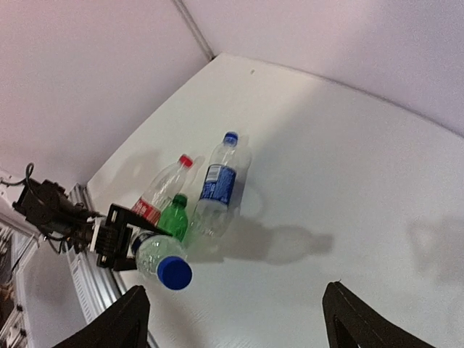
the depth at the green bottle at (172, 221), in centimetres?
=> It's about 49.0 cm away.
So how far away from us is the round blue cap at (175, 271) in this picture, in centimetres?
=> 19.1 cm.
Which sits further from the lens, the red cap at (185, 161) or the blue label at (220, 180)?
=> The red cap sits farther back.
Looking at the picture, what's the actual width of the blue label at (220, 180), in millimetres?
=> Somewhere near 55 mm.
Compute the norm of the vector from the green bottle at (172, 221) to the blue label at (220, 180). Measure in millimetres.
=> I'd say 131 mm.
